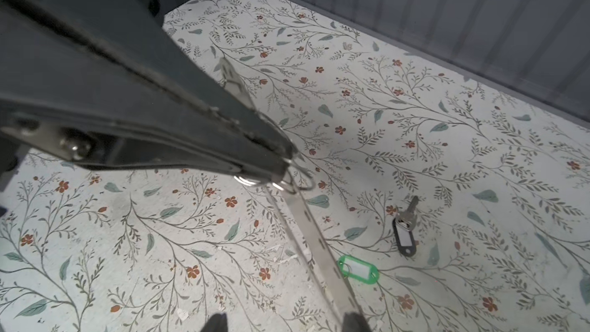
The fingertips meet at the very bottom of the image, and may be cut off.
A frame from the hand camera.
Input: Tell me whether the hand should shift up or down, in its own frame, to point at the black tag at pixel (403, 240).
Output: Down
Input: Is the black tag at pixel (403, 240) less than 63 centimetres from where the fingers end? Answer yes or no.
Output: Yes
